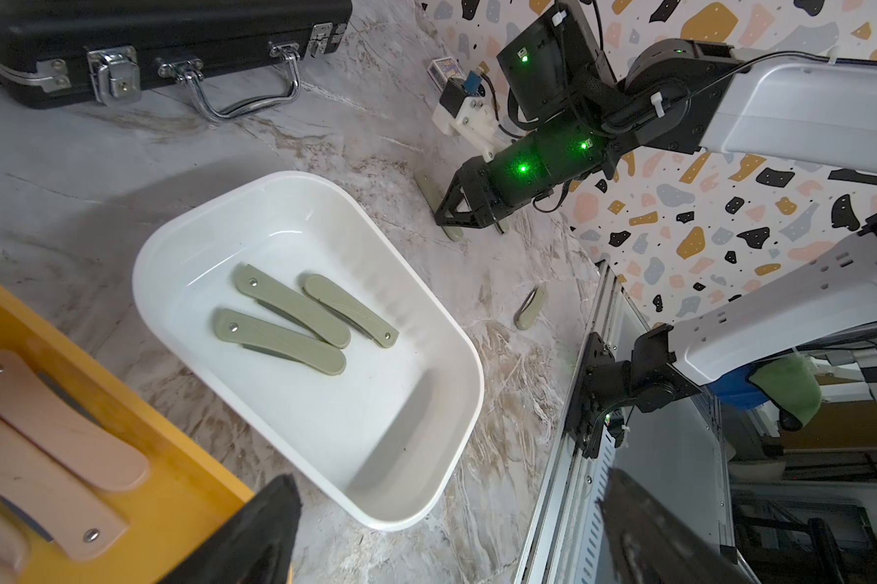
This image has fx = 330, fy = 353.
With the gripped knife at (427,191) as the goal, is the required motion of the black case at (162,39) to the left or to the right in the image?

Right

Which vertical direction in the image is the black case at (162,39) from the gripped knife at (427,191)? Answer up or down.

Up

Suppose the gripper extends 30 centimeters forward. Do the fingertips end up short of the point level with the black case at (162,39)? (yes/no)

No

